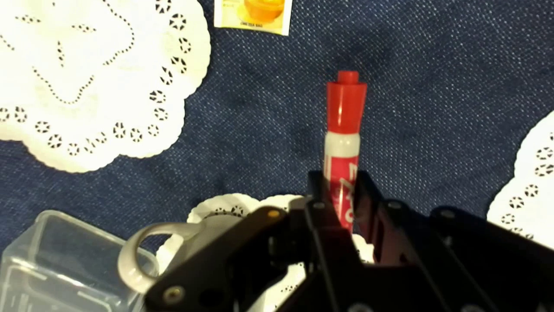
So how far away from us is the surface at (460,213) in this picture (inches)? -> 4.8 inches
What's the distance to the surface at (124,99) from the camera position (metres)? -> 0.267 metres
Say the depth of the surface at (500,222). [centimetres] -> 29.0 centimetres
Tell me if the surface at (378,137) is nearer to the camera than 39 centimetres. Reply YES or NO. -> YES
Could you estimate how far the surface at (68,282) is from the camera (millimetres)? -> 280 millimetres
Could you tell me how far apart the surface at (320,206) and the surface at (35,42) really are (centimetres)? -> 27.0 centimetres
